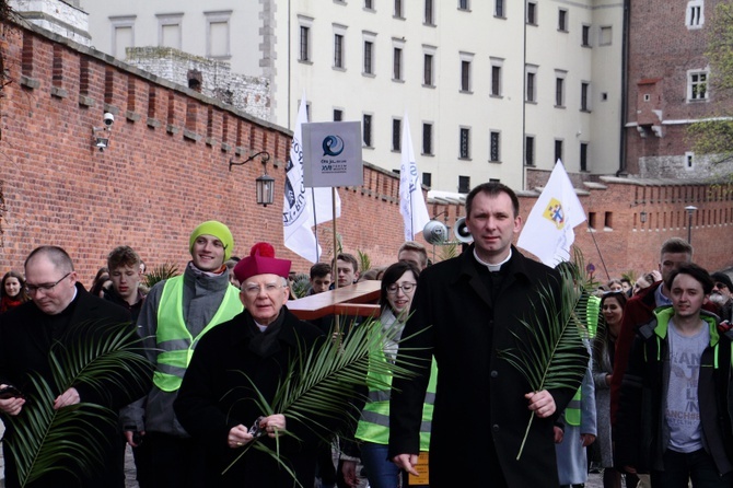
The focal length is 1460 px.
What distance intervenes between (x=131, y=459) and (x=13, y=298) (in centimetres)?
264

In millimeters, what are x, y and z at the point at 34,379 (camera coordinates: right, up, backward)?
(-1247, -508, -5504)

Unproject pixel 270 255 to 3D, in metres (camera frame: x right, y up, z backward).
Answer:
(-0.35, -0.04, -5.43)

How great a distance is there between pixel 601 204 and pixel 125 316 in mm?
56099

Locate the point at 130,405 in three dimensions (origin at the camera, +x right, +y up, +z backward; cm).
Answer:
(-102, -70, -635)

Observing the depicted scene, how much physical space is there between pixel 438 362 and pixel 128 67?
16435 millimetres

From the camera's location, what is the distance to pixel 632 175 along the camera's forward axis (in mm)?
68562

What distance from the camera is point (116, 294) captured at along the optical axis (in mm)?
9141

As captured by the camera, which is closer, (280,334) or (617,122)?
(280,334)

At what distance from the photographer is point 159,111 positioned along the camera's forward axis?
873 inches

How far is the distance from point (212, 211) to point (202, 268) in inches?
730

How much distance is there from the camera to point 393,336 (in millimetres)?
5305

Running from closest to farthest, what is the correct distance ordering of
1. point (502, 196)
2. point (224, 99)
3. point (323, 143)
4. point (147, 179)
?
point (502, 196) → point (323, 143) → point (147, 179) → point (224, 99)

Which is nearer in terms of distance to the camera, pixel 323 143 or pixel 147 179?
pixel 323 143

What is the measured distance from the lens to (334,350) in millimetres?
5148

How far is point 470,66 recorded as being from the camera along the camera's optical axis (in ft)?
201

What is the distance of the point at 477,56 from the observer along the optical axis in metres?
61.6

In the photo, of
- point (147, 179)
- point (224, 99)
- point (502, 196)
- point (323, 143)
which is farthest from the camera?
point (224, 99)

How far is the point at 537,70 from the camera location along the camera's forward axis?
213ft

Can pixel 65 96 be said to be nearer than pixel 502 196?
No

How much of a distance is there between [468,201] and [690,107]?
6486 cm

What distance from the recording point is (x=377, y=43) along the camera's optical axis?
2233 inches

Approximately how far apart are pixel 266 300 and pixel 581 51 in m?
64.4
